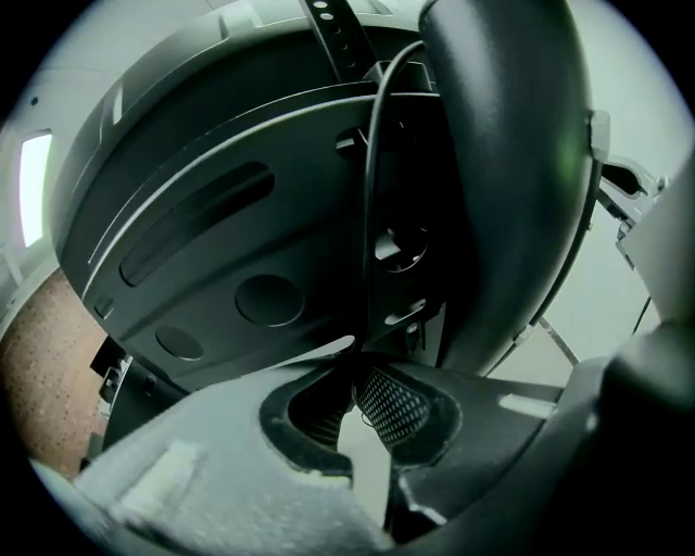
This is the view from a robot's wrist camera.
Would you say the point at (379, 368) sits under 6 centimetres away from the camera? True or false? False
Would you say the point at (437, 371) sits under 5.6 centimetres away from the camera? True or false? False
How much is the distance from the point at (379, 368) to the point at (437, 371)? 3.2 centimetres
